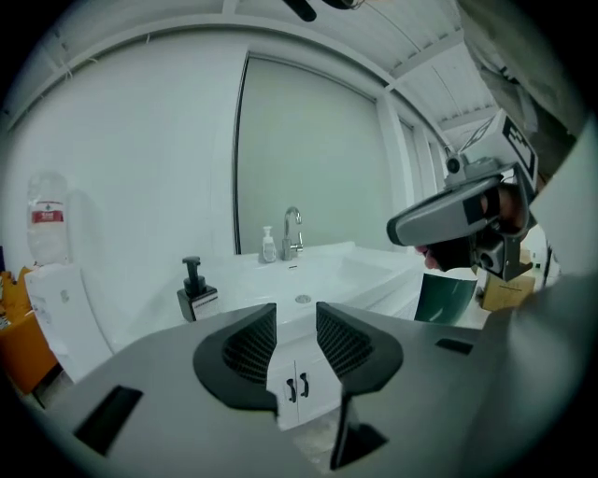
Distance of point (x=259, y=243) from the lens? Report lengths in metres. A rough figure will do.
0.82 metres, roughly.
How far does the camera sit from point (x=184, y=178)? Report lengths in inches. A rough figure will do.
Somewhere near 20 inches.
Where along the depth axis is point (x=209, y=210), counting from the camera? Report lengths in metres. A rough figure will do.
Depth: 0.56 metres.
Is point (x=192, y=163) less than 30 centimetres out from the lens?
No
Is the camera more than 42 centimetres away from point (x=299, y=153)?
Yes
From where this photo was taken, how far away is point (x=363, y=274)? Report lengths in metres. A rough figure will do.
Close to 0.63 metres.
